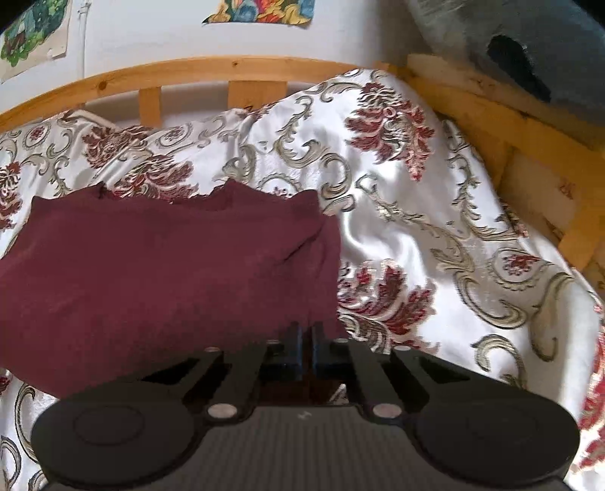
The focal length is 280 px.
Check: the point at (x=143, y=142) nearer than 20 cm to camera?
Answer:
No.
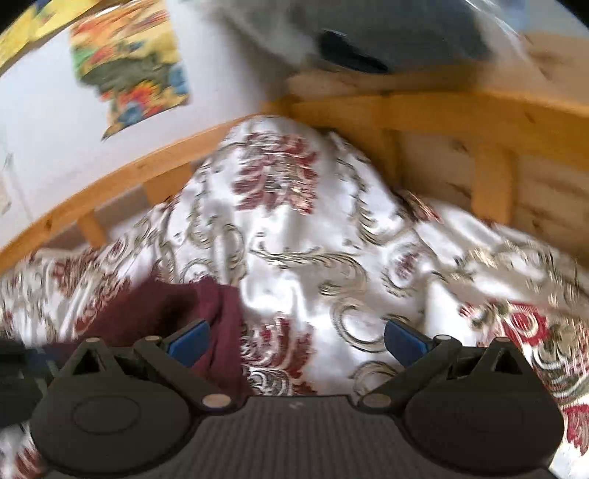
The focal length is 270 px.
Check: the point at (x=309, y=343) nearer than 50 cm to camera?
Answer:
Yes.
